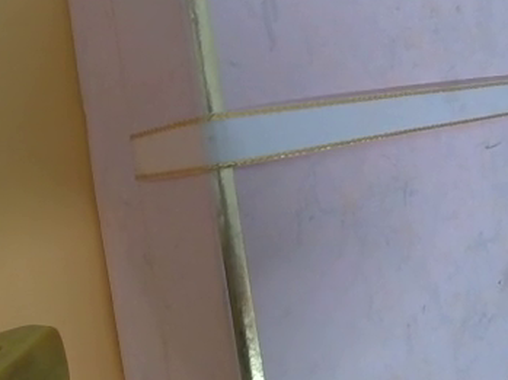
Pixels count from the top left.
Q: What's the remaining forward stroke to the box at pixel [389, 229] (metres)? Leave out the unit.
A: 0.037
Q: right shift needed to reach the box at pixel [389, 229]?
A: yes
